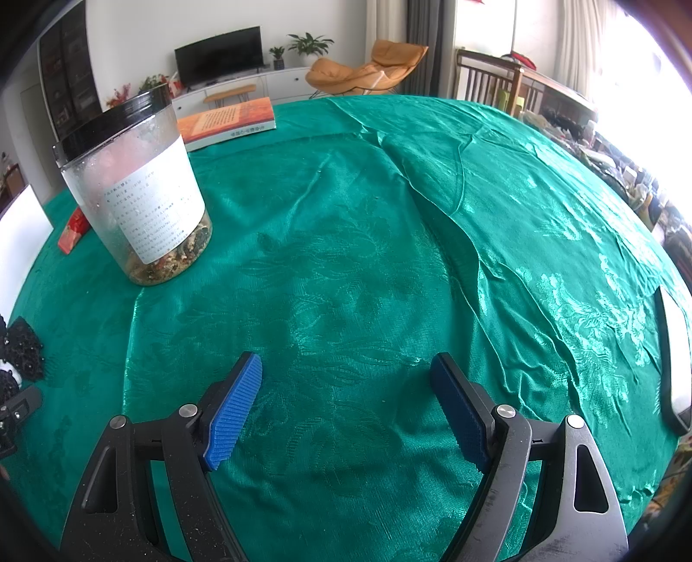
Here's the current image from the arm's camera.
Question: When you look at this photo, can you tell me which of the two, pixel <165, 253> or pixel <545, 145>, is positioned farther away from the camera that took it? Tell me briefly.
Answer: As for pixel <165, 253> and pixel <545, 145>, the farther away is pixel <545, 145>.

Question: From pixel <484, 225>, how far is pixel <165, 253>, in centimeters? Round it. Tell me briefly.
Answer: The segment joining pixel <484, 225> and pixel <165, 253> has a length of 23 cm.

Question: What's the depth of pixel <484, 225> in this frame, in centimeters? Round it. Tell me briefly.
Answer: From the viewpoint of this photo, pixel <484, 225> is 18 cm away.

